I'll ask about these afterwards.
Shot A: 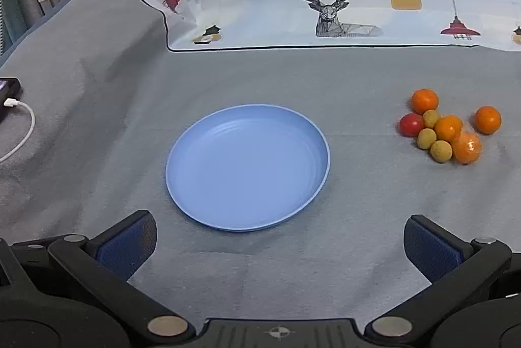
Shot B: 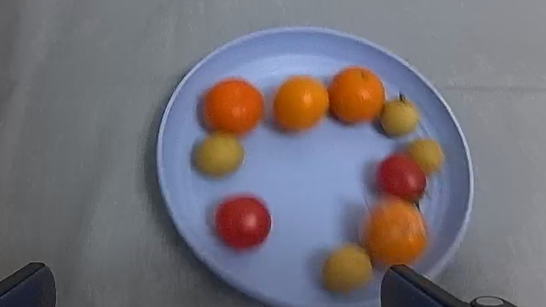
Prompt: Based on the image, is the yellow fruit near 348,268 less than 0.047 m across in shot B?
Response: Yep.

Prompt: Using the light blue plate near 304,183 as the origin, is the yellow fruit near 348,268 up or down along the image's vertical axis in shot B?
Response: Down.

